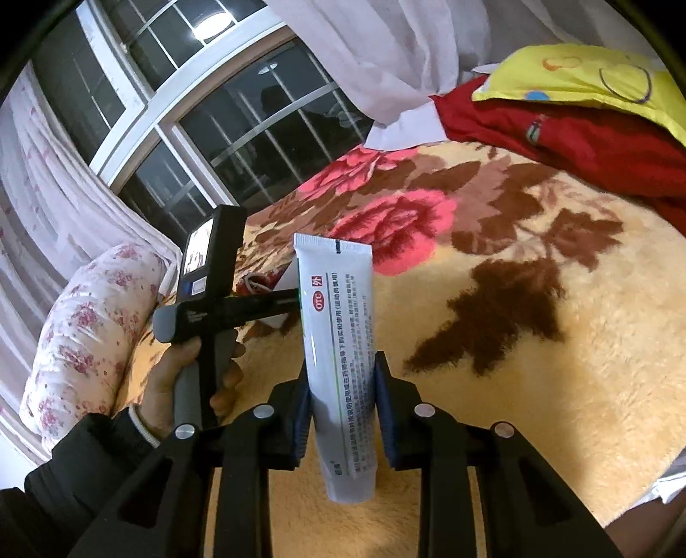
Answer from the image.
Operator: Which object, the cream floral blanket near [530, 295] or the white printed ointment tube, has more distance to the camera?
Robot: cream floral blanket
Operator: Before the grasp: does the white printed ointment tube fit within a 60 millimeters grip aperture? Reply YES or NO.
Robot: YES.
